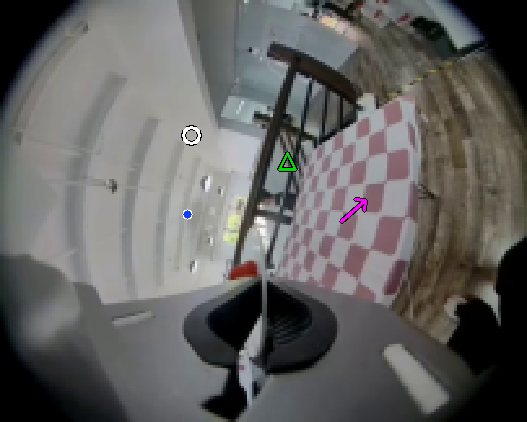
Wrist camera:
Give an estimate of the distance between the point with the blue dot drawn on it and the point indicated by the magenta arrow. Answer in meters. roughly 5.51m
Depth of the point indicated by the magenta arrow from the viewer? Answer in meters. roughly 0.30m
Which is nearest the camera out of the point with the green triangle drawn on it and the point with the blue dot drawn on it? the point with the green triangle drawn on it
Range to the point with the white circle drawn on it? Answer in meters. roughly 2.90m
